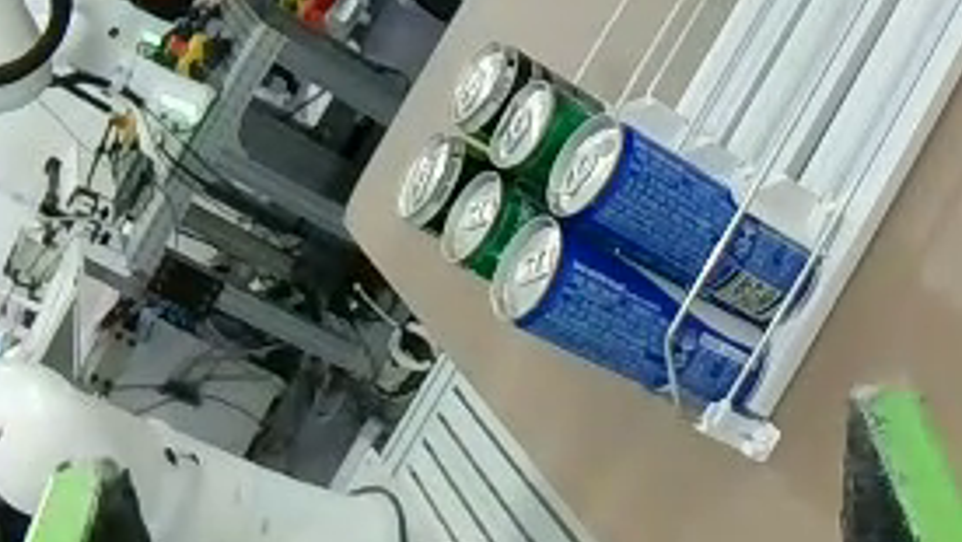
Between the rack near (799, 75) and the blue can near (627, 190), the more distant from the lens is the rack.
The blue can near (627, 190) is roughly 2.0in across.
